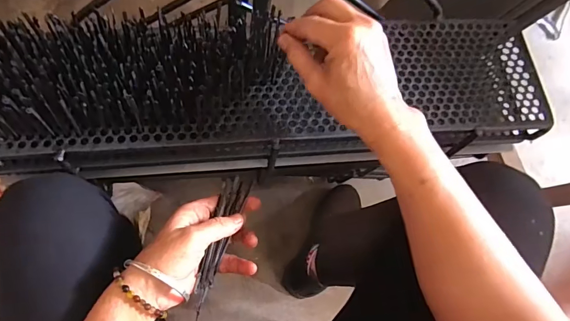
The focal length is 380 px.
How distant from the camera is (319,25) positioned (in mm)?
325

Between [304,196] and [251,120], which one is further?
[304,196]

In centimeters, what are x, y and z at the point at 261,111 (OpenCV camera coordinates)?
(-2.7, -5.1, 40.7)

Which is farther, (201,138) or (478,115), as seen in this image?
(478,115)

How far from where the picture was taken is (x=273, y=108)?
1.342ft

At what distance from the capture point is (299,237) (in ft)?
2.624

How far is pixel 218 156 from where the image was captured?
42.1cm

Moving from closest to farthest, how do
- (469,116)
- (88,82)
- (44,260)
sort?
(44,260) → (88,82) → (469,116)

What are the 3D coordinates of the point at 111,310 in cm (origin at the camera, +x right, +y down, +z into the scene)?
(-14.0, 12.1, 28.2)

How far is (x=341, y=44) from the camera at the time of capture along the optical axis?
1.019ft

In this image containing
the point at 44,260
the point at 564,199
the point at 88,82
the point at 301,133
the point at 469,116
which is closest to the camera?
the point at 44,260

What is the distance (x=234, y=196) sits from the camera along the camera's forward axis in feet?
1.236

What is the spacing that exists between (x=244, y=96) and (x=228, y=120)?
0.034 m

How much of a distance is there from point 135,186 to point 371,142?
22.79 inches

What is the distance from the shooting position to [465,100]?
0.452 m

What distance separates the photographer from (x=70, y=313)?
0.963 feet

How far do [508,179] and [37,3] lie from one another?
3.050 ft

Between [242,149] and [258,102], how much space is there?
0.178 ft

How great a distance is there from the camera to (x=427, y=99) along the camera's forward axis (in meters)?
0.443

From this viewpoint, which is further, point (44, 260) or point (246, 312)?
point (246, 312)

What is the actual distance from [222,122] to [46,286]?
0.727ft

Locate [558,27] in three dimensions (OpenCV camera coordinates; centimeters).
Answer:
(66.5, -32.1, 106.5)

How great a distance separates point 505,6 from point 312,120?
1.208ft
